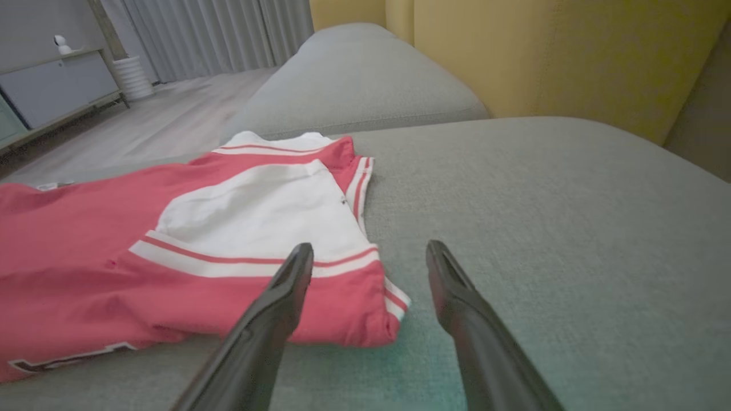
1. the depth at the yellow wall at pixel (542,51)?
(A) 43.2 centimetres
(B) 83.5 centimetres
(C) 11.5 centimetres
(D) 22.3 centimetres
(A)
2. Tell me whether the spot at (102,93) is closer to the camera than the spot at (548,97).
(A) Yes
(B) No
(B)
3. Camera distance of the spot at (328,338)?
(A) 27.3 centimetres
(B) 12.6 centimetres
(B)
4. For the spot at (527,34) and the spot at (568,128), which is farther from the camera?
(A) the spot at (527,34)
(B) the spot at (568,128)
(A)
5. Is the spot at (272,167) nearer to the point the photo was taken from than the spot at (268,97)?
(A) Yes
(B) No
(A)
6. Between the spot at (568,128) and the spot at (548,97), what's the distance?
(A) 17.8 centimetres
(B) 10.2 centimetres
(A)
